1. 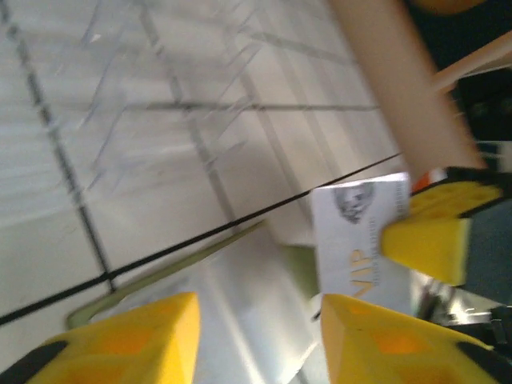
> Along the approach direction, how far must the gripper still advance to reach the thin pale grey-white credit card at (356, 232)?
The thin pale grey-white credit card at (356, 232) is 6.6 cm ahead.
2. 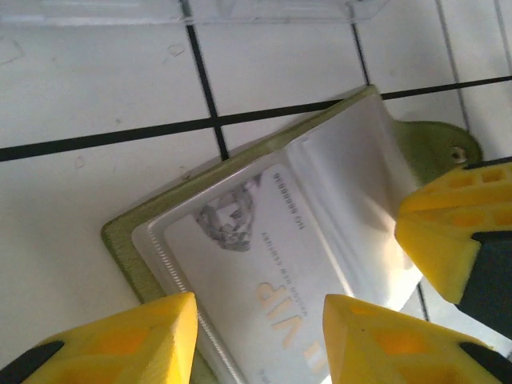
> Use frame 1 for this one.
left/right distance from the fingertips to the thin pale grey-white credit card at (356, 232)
My estimate is 5.0 cm to the right.
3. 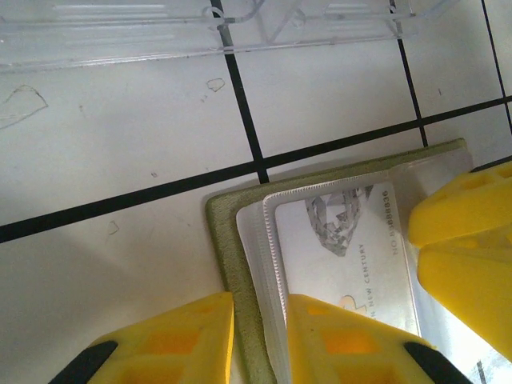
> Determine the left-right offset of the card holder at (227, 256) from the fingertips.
Estimate: 1.0 cm to the left.
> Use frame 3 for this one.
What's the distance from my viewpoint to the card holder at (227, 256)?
About 10.1 cm.
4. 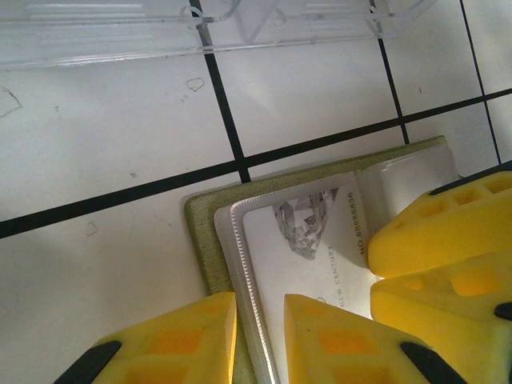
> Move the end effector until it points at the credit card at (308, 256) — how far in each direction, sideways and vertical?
Move 1.7 cm to the right and 0.4 cm up.
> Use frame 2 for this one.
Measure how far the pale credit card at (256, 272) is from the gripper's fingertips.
Something like 2.7 cm.
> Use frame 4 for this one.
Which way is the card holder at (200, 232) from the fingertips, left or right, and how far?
Around 1.9 cm to the left.
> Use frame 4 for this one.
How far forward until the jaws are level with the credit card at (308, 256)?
Estimated 2.0 cm.
